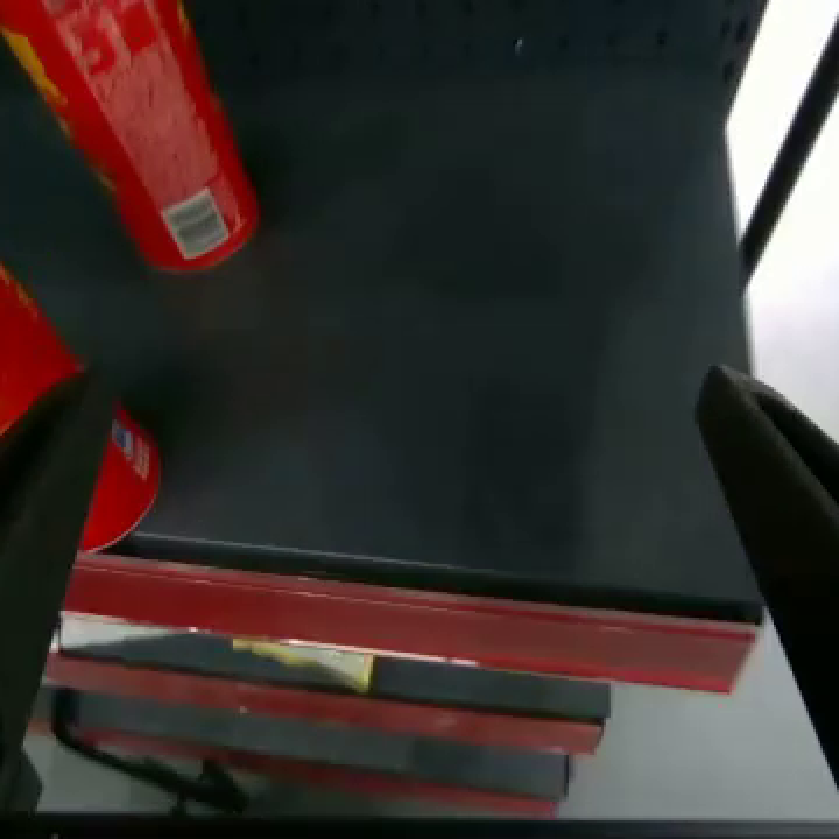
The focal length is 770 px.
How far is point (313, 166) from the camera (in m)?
0.400
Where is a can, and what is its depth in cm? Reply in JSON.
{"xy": [108, 50], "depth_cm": 27.5}
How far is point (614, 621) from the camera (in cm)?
27.7
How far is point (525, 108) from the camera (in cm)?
39.6
